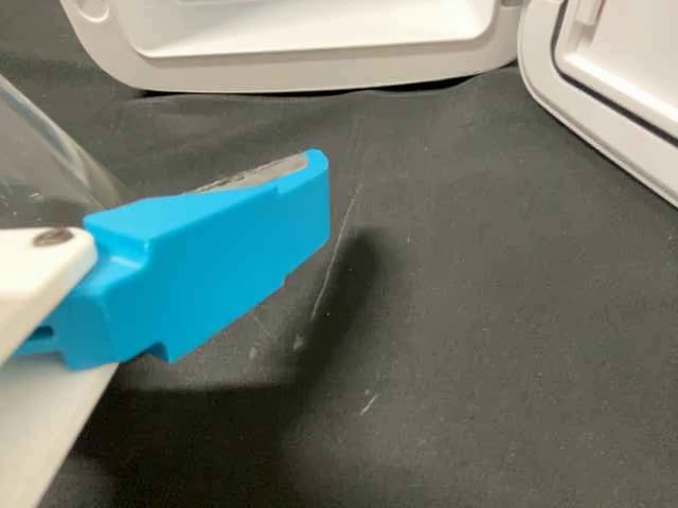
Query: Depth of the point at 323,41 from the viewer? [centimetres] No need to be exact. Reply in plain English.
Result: The distance between the lens and the point at 323,41 is 28 centimetres.
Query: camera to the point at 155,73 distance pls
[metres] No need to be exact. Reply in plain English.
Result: The point at 155,73 has a depth from the camera of 0.29 metres.
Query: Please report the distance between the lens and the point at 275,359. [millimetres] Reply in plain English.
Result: The range from the camera to the point at 275,359 is 172 millimetres.
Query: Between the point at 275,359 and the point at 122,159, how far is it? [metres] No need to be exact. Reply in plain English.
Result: The Euclidean distance from the point at 122,159 to the point at 275,359 measures 0.16 metres.
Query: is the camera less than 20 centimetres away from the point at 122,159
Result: no
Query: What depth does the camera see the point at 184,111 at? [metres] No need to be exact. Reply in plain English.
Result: The distance between the lens and the point at 184,111 is 0.29 metres.
